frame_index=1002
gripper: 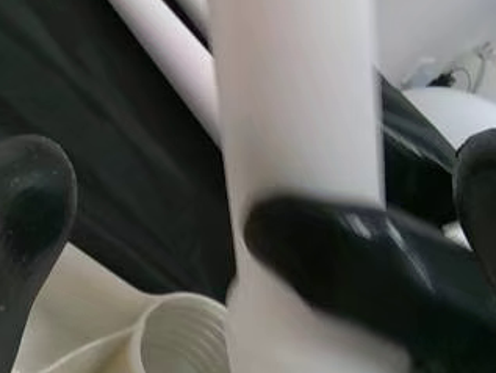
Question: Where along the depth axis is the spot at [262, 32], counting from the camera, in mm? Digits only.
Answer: 123

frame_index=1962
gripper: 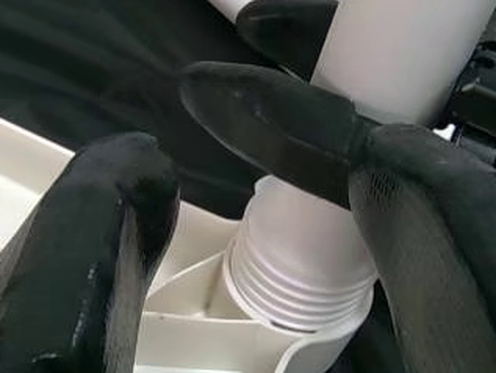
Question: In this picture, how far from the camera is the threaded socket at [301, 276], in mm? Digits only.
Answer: 187

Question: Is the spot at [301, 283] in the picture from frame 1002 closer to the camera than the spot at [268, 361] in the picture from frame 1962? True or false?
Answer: true

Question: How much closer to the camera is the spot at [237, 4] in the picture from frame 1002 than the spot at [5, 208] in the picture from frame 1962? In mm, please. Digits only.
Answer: 112

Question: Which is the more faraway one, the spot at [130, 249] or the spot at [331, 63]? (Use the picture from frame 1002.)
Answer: spot at [130, 249]

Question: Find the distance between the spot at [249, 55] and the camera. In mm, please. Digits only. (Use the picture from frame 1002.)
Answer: 126

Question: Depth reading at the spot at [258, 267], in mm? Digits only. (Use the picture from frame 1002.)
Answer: 139

